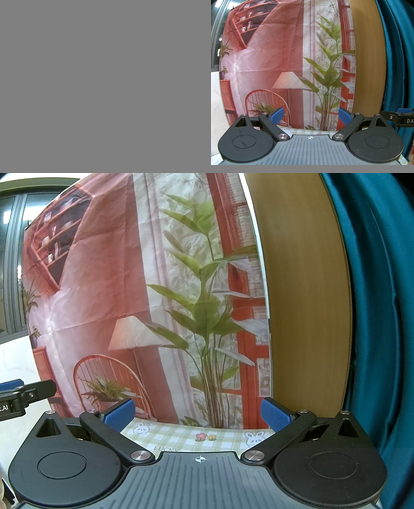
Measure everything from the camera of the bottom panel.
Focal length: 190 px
Can you measure the checked tabletop at (186,436) to the point at (235,348)? (Unit: millimetres) -> ~385 mm
How far back from the lens is the checked tabletop at (186,436)? (Unit: millimetres) -> ~704 mm
Now determine: the point at (106,438) or the point at (235,348), which is farther from the camera? -> the point at (235,348)
How far away does the point at (195,263) sit from the point where this was shot? (Unit: millimetres) -> ~592 mm
Distance between the point at (106,438) and the point at (346,368) please
(Unit: millimetres) -> ~749 mm
Could you tell me how far apart the point at (56,409) and the point at (165,383) really are? (Unit: millimetres) -> ~804 mm
